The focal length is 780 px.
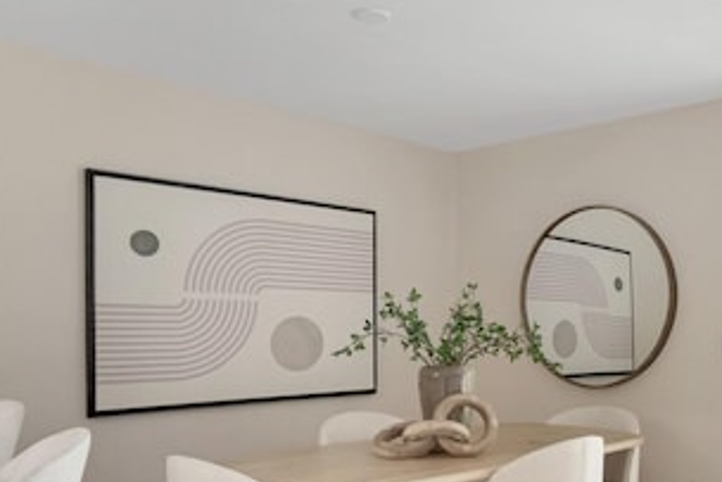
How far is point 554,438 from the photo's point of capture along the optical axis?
328cm

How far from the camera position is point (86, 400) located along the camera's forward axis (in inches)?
139

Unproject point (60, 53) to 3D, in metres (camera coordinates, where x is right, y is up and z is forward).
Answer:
(-1.16, 0.73, 3.57)

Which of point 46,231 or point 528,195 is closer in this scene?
point 46,231

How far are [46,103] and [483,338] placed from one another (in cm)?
199

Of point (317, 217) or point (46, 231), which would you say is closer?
point (46, 231)

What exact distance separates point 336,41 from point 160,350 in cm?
156

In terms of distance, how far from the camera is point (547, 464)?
2.40 m

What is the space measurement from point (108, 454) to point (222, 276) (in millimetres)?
932

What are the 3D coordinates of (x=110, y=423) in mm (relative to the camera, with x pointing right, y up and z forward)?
(-1047, -798, 3565)

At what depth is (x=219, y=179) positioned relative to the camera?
3976 mm

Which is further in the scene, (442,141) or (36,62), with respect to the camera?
(442,141)

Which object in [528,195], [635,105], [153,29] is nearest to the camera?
[153,29]

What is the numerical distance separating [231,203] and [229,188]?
71 millimetres

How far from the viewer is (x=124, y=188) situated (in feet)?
12.1

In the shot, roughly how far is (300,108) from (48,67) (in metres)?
1.13

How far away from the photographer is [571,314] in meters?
4.25

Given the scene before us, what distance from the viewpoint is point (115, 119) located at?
12.2 feet

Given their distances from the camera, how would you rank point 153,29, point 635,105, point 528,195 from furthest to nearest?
point 528,195 > point 635,105 > point 153,29

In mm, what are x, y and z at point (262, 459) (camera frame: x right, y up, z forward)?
(-343, -785, 2850)

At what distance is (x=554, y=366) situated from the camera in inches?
167

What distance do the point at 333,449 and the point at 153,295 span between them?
117 cm

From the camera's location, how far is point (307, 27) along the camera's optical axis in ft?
10.3
